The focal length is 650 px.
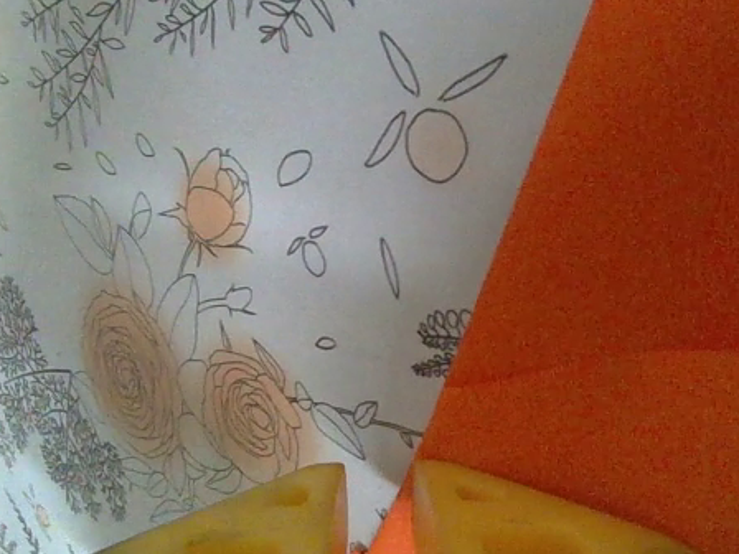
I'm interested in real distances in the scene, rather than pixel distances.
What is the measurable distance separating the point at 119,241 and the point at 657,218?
4.24 inches

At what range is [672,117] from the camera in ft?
0.196

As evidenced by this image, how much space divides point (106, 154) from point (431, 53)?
8.0cm

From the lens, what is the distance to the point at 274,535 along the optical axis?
0.072m

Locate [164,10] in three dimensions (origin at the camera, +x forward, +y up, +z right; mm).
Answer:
(107, 45, -35)

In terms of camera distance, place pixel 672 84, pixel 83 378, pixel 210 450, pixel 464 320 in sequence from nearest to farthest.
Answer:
pixel 672 84
pixel 464 320
pixel 210 450
pixel 83 378

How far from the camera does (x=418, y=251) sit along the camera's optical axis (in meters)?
0.086

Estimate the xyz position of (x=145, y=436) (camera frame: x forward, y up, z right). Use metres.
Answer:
(0.147, -0.036, -0.050)

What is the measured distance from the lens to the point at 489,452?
0.273 feet

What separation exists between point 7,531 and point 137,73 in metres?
0.191

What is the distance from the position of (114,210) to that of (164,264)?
1.8 centimetres

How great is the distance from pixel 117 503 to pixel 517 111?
0.476ft

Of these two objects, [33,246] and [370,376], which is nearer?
[370,376]

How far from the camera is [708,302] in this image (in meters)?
0.062

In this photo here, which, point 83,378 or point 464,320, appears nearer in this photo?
point 464,320

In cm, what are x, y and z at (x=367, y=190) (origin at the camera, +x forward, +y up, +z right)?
(8.9, 1.2, 0.0)

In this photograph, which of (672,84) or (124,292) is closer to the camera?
(672,84)

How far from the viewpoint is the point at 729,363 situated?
0.062m

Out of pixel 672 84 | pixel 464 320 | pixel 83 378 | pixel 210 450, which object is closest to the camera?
pixel 672 84

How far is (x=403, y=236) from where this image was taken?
86 millimetres

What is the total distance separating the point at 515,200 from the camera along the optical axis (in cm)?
7.5

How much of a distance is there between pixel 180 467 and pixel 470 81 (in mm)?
105

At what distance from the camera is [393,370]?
9.4 cm
